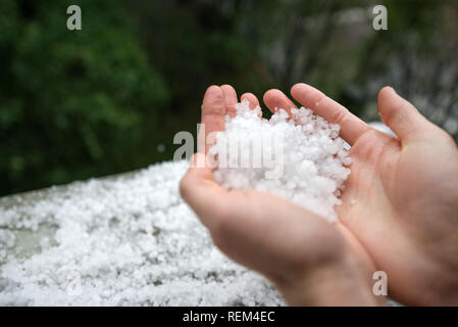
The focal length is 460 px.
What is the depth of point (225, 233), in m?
0.260
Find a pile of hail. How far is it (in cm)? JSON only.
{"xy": [284, 156], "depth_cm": 32.0}
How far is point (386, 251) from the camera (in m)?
0.296
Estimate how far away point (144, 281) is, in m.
0.350
